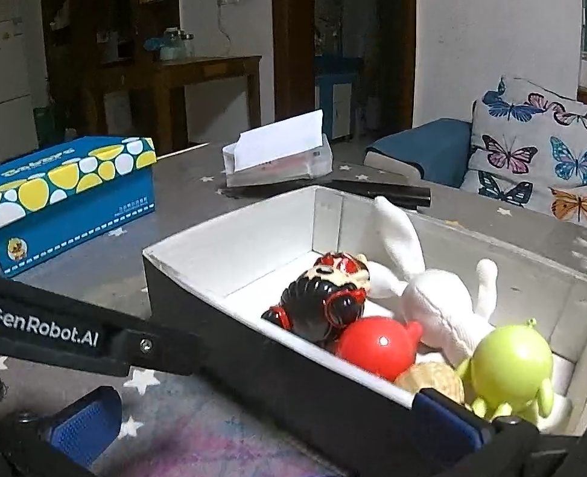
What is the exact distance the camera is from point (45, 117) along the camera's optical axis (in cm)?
379.7

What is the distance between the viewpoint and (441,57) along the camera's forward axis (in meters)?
1.944

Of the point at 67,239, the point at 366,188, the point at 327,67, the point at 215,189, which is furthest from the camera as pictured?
the point at 327,67

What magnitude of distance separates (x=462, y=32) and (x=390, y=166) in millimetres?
1009

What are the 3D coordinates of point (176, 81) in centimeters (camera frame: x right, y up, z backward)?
(-60.3, 83.7, -221.5)

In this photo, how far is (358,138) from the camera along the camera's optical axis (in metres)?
3.838

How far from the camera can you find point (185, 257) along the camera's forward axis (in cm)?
32.6

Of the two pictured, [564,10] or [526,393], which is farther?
[564,10]

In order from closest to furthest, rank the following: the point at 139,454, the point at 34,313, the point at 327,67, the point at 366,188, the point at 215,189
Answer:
1. the point at 34,313
2. the point at 139,454
3. the point at 366,188
4. the point at 215,189
5. the point at 327,67

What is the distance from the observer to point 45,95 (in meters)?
3.949

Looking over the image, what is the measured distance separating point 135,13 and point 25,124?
159.7 cm

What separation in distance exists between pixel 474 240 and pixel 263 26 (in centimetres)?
251.6

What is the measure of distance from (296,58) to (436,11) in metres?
0.961

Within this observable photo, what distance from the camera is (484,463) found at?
0.069m

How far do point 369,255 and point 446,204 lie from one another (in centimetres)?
23.8

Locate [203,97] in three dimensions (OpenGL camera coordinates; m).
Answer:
(-0.608, 0.978, -2.942)

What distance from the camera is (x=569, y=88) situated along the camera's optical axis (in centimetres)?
163.7

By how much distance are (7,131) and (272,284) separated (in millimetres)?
4284

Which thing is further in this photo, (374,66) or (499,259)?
(374,66)

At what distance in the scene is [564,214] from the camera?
4.352 ft

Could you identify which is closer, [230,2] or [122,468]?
[122,468]

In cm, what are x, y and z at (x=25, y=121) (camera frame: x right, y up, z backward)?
(-255.8, 120.1, -368.6)

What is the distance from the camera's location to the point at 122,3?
11.354 feet
